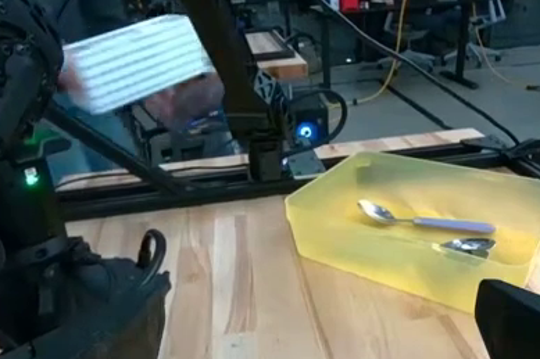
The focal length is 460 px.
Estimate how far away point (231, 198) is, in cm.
66.3
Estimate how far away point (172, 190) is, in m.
0.655
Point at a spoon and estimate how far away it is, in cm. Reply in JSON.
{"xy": [378, 212], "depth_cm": 56.8}
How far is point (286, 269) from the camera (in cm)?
50.4
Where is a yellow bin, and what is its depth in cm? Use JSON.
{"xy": [396, 254], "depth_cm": 43.4}
